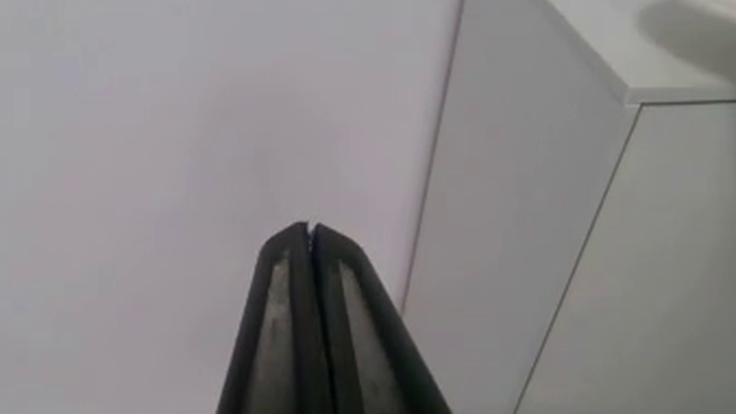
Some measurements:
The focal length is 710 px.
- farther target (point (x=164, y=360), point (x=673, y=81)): Point (x=164, y=360)
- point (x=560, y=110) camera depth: 55.2cm
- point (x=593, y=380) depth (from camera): 63.7cm
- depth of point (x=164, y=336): 94.6cm
